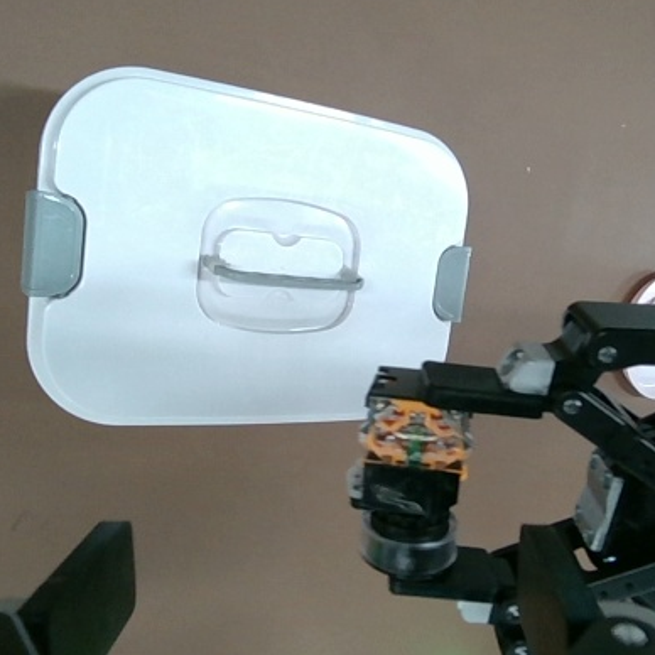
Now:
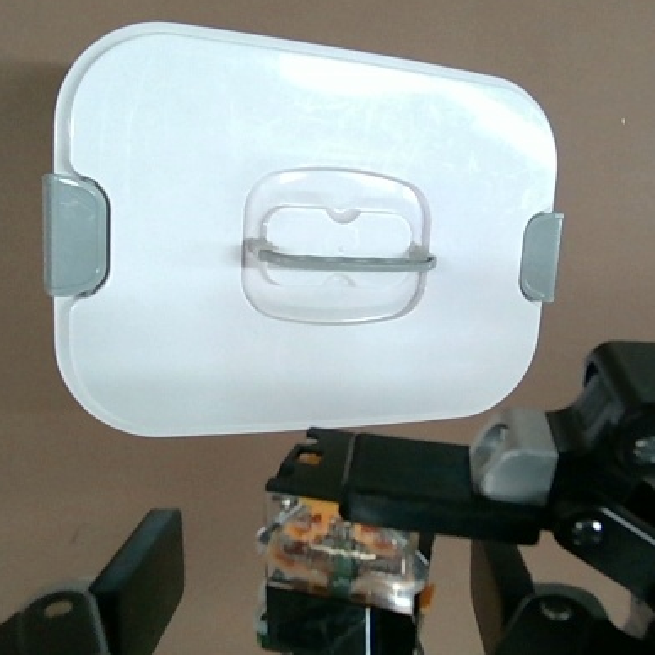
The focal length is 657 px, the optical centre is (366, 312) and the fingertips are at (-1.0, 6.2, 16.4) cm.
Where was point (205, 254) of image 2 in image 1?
[166, 266]
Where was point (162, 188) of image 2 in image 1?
[133, 208]
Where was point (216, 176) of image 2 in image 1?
[180, 200]
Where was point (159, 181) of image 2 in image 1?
[130, 202]
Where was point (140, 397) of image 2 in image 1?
[105, 389]
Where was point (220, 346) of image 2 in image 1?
[175, 347]
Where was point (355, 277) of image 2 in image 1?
[293, 293]
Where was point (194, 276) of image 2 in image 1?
[157, 285]
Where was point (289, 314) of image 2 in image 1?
[236, 322]
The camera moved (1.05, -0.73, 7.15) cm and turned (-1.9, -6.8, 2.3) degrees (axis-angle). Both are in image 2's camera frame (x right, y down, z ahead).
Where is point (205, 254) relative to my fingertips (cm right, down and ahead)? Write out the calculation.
Match in image 1: (166, 266)
Lens distortion: small
Corrected for the turn = (166, 266) rotated by (1.9, 6.8, -2.3) degrees = (246, 252)
Disparity in x = 246 - 205 = 41 px
Pixels from centre = 246 - 366 = -120 px
Depth = (focal length * move right - pixels from centre * move ahead) / disparity = (657 * 1.05 - (-120) * 7.15) / 41 = (689.85 - (-858)) / 41 = 1547.85 / 41 = 37.8 cm
Right of the camera = (x - centre x) * depth / focal length = (205 - 366) * 37.8 / 657 = -9.3 cm
Down from the camera = (y - centre y) * depth / focal length = (254 - 312) * 37.8 / 657 = -3.3 cm
From the fingertips = (right, down, depth) - fingertips = (-9.3, -3.3, 37.8) - (-1.0, 6.2, 16.4) = (-8.3, -9.5, 21.4) cm
Would closing now pinch that exact spot? no
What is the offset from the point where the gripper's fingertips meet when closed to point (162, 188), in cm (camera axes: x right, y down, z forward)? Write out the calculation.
Match in image 1: (133, 208)
Lens distortion: small
Corrected for the turn = (133, 208) rotated by (1.9, 6.8, -2.3) degrees = (212, 197)
Disparity in x = 212 - 162 = 50 px
Pixels from centre = 212 - 366 = -154 px
Depth = (focal length * move right - pixels from centre * move ahead) / disparity = (657 * 1.05 - (-154) * 7.15) / 50 = (689.85 - (-1101.1)) / 50 = 1790.95 / 50 = 35.8 cm
Right of the camera = (x - centre x) * depth / focal length = (162 - 366) * 35.8 / 657 = -11.1 cm
Down from the camera = (y - centre y) * depth / focal length = (188 - 312) * 35.8 / 657 = -6.8 cm
From the fingertips = (right, down, depth) - fingertips = (-11.1, -6.8, 35.8) - (-1.0, 6.2, 16.4) = (-10.1, -13.0, 19.4) cm
Would closing now pinch that exact spot? no
